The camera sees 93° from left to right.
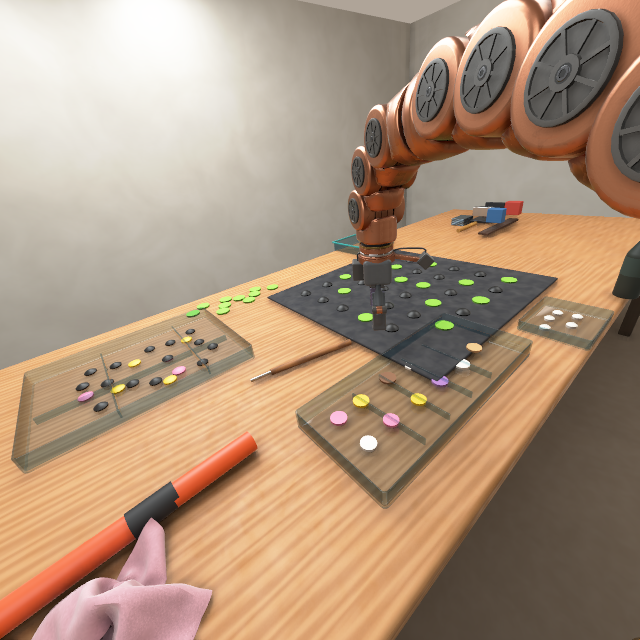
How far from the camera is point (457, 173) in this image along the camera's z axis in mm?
3357

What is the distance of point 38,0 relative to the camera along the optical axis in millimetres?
1597

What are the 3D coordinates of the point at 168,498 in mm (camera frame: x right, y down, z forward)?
(-267, 315, 533)

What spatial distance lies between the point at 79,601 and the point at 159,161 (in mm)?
2443

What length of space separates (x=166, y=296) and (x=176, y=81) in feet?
4.972

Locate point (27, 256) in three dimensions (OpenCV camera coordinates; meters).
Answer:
(-1.809, -0.393, 1.869)

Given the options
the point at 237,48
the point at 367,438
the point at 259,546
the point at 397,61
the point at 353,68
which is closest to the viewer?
the point at 259,546

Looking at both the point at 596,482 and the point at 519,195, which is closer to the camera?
the point at 596,482

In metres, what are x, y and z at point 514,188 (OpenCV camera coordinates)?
(1.929, -1.304, 2.998)

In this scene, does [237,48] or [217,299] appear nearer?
[217,299]

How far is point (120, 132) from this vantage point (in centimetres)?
196.6

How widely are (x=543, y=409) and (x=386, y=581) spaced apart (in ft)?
1.610

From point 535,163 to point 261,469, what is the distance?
11.506 feet

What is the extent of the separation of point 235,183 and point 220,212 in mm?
274

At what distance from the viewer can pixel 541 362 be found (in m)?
0.793

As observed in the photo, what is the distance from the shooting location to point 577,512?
44.02 inches

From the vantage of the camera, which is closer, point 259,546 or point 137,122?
point 259,546

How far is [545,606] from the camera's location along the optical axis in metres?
0.909

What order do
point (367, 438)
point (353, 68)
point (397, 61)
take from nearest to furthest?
point (367, 438) < point (353, 68) < point (397, 61)

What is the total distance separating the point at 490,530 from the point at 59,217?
2.787 metres

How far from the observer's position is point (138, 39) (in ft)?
6.185

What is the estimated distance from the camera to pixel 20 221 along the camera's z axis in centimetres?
180.4

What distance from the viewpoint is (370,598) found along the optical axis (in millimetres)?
416
